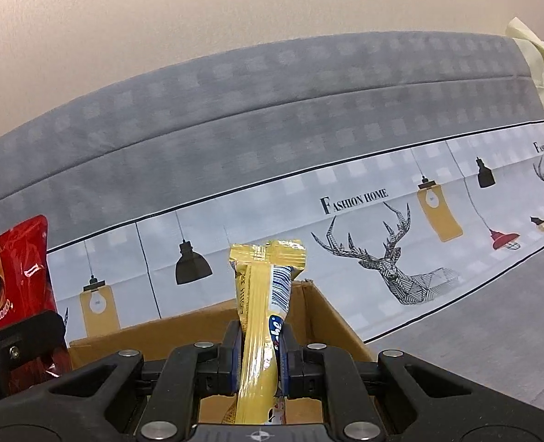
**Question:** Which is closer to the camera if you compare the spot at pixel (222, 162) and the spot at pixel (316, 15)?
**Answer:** Looks like the spot at pixel (222, 162).

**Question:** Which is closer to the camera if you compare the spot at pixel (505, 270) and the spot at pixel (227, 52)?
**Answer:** Looks like the spot at pixel (505, 270).

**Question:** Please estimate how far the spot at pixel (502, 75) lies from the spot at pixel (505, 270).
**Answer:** Around 53.9 cm, point to point.

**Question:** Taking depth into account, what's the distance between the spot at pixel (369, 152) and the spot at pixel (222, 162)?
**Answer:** Estimated: 26.5 cm.

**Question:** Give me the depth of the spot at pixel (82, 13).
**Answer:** Roughly 59.5 cm.

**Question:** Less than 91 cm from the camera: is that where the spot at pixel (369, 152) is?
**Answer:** yes

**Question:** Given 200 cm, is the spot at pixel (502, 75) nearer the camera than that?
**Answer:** yes

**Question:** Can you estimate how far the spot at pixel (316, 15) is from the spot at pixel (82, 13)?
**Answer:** I'd say 54.0 cm.

